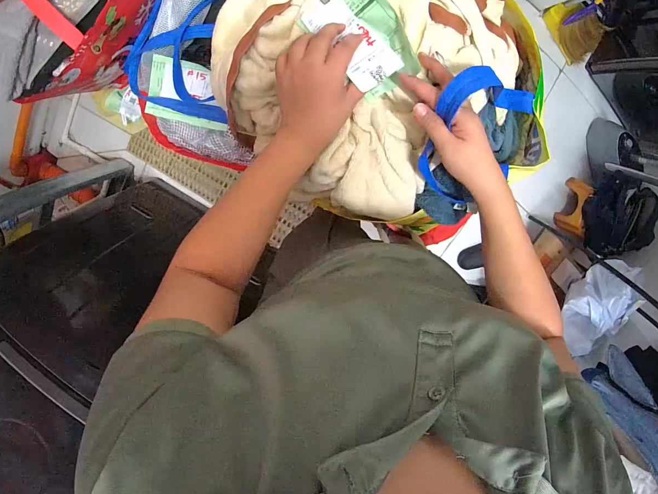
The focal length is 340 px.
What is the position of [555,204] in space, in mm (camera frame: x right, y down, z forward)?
(970, -187, 1206)

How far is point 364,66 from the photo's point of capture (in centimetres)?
32.1

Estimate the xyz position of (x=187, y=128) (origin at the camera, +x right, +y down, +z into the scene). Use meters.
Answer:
(-0.236, -0.202, 0.512)

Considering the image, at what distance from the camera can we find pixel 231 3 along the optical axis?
34.3 cm

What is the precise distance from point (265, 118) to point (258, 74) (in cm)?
5.8

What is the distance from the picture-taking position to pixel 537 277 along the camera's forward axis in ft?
0.992

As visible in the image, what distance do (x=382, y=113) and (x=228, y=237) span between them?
0.219 metres

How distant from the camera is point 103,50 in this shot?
0.351 meters

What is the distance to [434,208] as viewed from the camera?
1.371 feet

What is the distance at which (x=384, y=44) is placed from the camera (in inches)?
12.20

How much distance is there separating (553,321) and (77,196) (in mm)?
1649

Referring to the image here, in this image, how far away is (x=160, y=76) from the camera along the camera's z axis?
42.4 cm

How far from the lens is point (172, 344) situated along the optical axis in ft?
0.680

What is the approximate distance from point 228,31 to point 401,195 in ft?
1.030

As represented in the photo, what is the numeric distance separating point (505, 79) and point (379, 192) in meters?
0.240

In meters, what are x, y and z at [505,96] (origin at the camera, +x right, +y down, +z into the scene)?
(0.232, -0.196, 0.368)

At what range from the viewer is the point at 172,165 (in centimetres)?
114.3

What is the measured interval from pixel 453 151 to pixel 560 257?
3.470 feet
